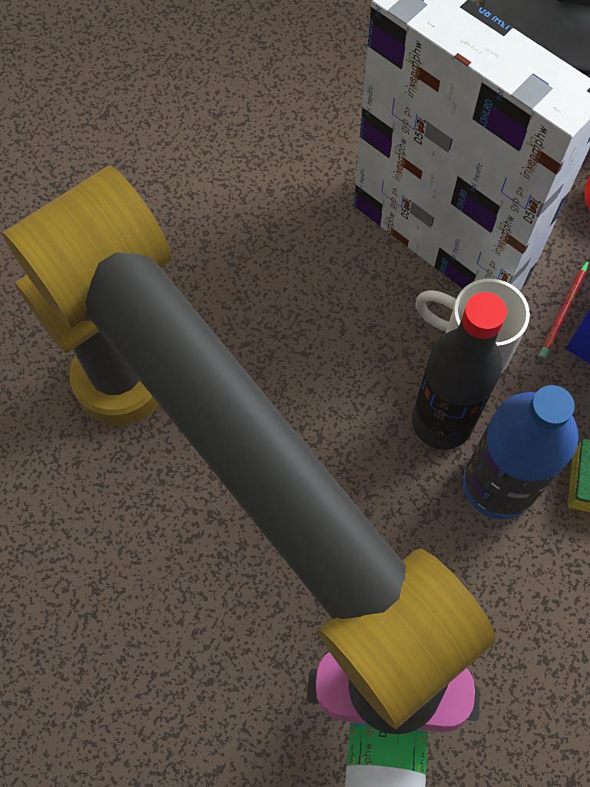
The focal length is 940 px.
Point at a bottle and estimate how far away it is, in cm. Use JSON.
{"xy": [460, 375], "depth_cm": 74.7}
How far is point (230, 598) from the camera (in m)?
0.840
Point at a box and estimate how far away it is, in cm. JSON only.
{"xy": [467, 137], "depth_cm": 76.6}
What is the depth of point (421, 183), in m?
0.865
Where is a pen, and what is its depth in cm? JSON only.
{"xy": [563, 312], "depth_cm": 93.4}
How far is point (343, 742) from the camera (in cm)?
79.4
